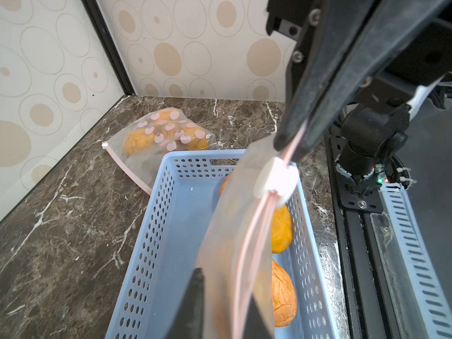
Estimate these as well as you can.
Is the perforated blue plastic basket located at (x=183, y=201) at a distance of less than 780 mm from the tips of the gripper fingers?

Yep

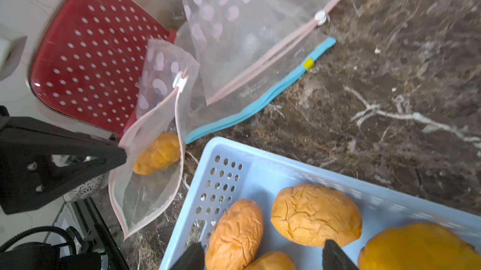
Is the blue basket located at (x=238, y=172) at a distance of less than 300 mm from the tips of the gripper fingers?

Yep

